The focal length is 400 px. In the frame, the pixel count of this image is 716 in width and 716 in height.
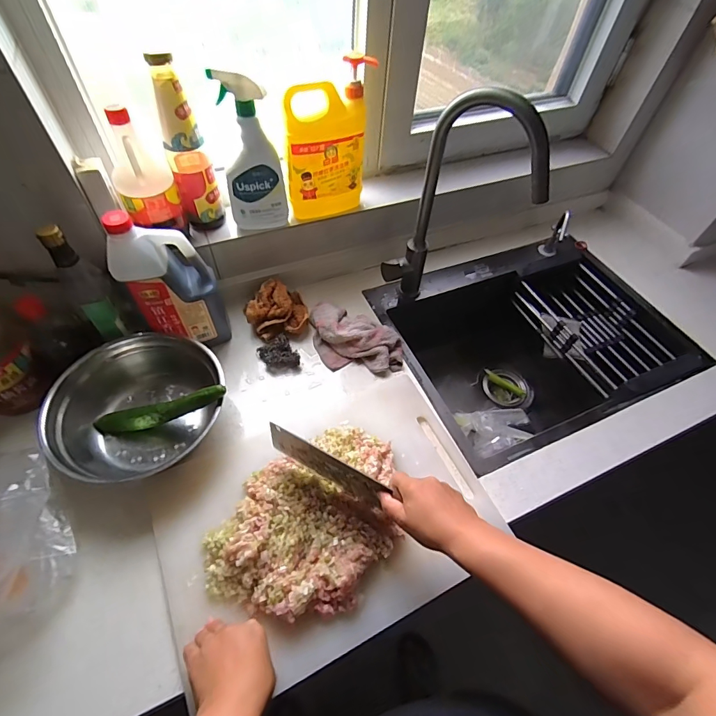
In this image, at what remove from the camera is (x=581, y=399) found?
1.197 meters

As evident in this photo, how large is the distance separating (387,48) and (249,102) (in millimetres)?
305

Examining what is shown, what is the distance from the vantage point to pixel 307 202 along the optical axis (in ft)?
2.565

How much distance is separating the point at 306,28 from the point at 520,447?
0.849 meters

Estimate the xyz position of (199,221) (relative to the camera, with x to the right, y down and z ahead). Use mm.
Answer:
(-302, -260, 752)

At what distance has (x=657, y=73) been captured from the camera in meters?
0.957

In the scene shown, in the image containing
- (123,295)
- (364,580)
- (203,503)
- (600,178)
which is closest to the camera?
(364,580)

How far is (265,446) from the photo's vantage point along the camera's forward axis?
672 millimetres

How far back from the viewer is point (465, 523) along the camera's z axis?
1.430ft

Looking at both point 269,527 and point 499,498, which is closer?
point 269,527

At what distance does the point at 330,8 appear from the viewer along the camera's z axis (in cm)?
70.0

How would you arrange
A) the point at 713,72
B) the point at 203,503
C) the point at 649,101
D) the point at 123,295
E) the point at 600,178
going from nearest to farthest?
the point at 203,503 < the point at 123,295 < the point at 713,72 < the point at 649,101 < the point at 600,178

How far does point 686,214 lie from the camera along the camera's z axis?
1.043m

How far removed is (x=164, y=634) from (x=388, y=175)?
97.6cm

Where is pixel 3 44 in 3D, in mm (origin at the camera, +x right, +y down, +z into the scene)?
(-407, -360, 454)

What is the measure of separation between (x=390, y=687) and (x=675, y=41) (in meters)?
1.827

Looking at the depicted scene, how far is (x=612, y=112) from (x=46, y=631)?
1.602 metres

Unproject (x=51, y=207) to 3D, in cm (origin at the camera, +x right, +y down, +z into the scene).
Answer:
(-48.5, -23.8, 62.6)

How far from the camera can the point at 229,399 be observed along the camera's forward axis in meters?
0.730

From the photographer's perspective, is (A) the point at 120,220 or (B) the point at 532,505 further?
(B) the point at 532,505

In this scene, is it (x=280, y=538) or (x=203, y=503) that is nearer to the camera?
(x=280, y=538)

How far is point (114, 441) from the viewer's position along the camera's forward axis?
665 mm

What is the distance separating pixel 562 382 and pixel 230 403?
1.010m
